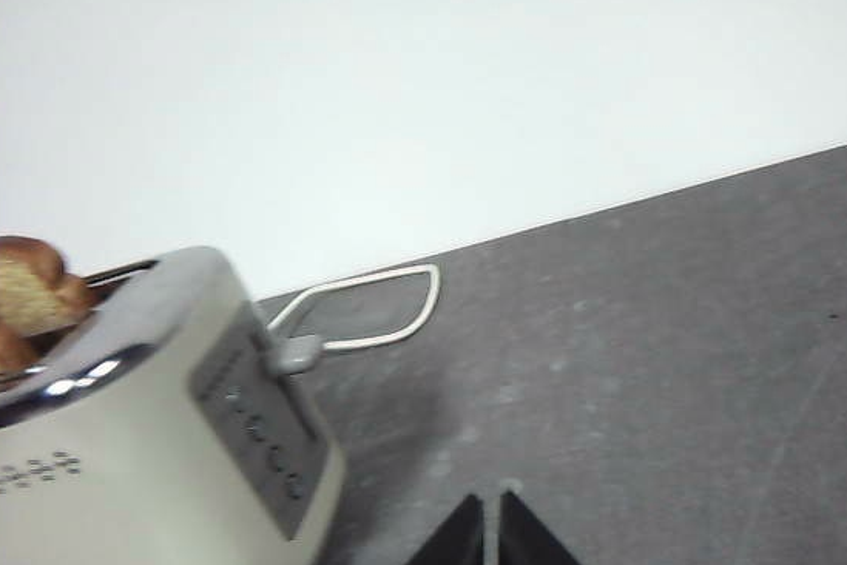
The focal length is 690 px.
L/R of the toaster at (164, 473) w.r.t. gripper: left
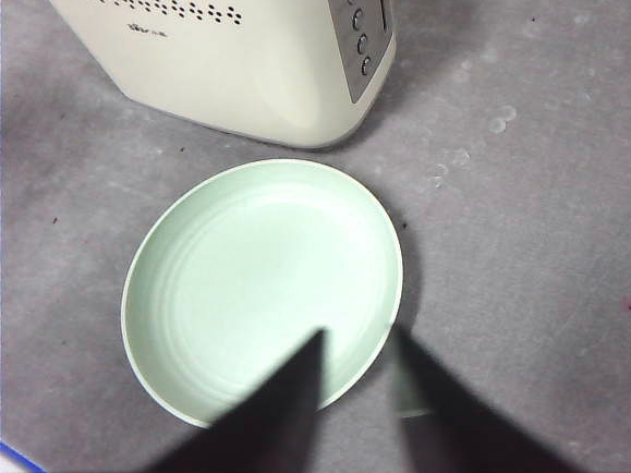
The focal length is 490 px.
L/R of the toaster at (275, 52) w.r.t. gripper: left
